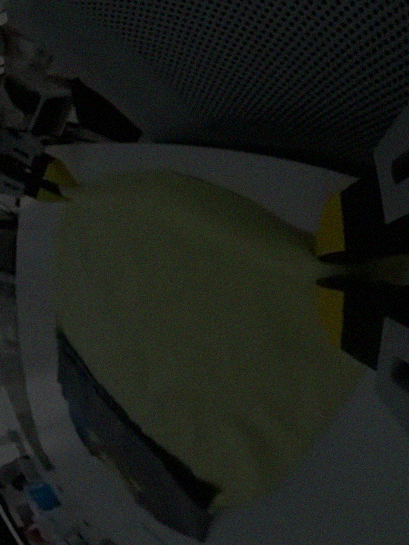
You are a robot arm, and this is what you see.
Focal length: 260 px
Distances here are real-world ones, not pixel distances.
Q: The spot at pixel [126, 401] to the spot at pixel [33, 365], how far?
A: 478mm
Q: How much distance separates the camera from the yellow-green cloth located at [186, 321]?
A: 179mm
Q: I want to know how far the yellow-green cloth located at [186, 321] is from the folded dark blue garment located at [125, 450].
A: 219mm
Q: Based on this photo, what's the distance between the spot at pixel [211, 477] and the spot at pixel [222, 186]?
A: 227mm
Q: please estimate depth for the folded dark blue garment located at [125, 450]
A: 258mm
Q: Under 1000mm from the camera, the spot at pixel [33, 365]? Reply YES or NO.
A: YES
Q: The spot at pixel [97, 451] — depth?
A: 327mm
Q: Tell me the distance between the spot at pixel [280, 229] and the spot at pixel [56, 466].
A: 1173mm
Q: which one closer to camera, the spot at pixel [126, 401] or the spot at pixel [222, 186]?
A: the spot at pixel [222, 186]
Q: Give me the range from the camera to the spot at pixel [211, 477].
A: 172mm
